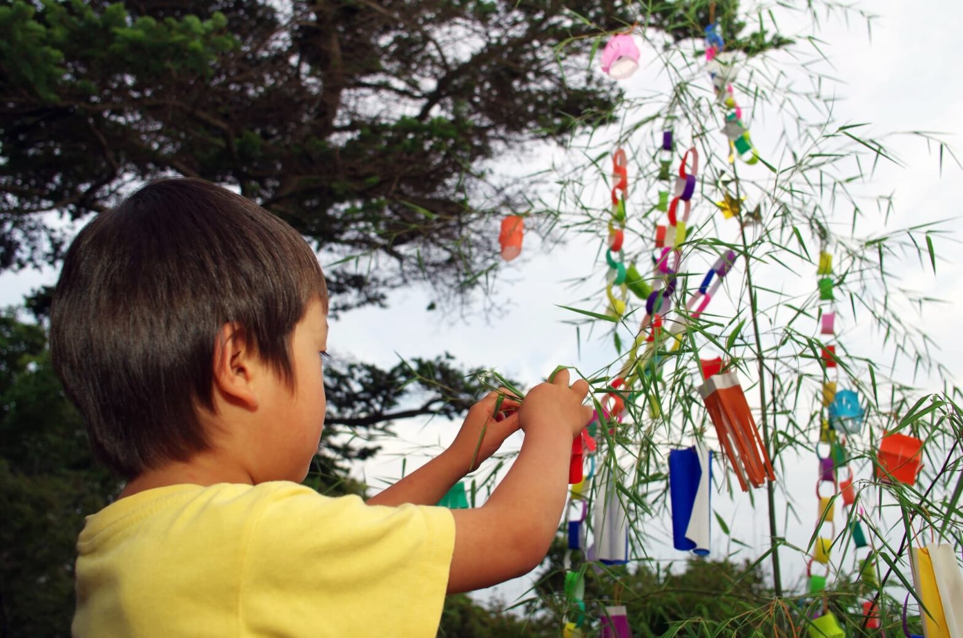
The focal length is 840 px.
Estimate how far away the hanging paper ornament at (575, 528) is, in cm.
168.9
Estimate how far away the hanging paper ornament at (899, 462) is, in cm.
121.4
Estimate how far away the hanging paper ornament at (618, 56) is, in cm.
171.4
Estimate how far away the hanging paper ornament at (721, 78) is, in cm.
167.2
